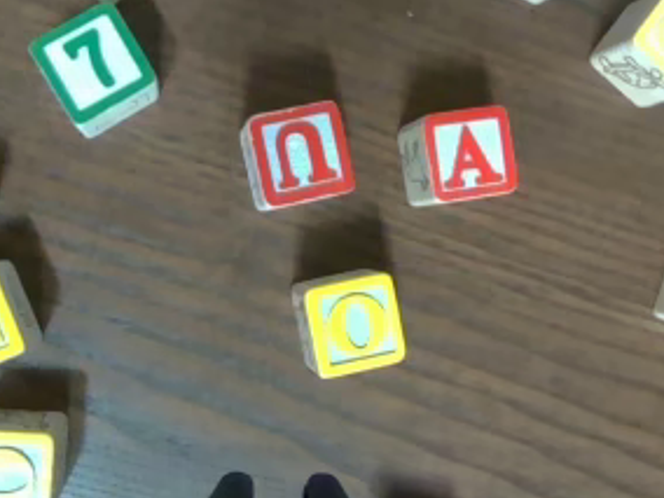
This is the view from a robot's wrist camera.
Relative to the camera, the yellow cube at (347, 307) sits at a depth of 24.6 centimeters.
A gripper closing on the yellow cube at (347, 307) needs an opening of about 3.3 centimeters.
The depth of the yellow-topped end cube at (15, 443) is 23.4 centimeters.
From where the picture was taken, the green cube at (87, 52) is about 23.6 centimeters away.
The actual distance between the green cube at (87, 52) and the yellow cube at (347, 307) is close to 11.5 centimeters.
